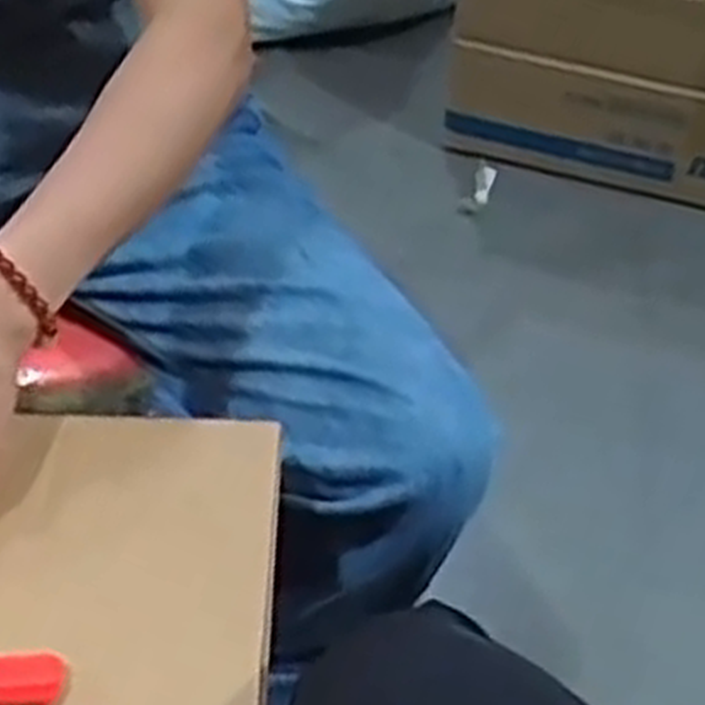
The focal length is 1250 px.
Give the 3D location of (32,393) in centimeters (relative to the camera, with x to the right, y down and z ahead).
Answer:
(-22.7, 3.0, 91.0)

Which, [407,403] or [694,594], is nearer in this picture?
[407,403]

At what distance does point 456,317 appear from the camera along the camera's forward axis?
55.11 inches

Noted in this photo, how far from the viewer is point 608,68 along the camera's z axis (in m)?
1.42

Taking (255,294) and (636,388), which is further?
(636,388)

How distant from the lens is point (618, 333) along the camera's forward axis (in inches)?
54.31

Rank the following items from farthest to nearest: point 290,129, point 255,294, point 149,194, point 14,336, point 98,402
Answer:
point 290,129 > point 98,402 > point 255,294 > point 149,194 > point 14,336

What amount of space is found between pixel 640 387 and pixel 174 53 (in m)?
0.84

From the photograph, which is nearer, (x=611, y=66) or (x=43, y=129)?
(x=43, y=129)

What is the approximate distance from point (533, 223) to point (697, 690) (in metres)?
0.56

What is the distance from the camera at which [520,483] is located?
4.502 feet

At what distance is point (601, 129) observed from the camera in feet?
4.83

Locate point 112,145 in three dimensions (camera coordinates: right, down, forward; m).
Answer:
(-0.130, -0.112, 0.693)

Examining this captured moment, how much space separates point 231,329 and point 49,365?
18.7 cm

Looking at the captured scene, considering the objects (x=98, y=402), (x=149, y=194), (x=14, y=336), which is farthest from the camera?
(x=98, y=402)

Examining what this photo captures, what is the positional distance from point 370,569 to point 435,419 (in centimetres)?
10.8

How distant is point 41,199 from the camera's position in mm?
702

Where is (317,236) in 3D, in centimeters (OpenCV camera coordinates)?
(-2.2, -7.5, 81.5)

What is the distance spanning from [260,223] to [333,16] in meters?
0.90

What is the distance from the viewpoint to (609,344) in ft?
4.52

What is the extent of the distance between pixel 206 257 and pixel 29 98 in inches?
5.78

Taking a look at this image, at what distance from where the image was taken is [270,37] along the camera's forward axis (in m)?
1.64

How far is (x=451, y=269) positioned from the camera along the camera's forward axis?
55.90 inches
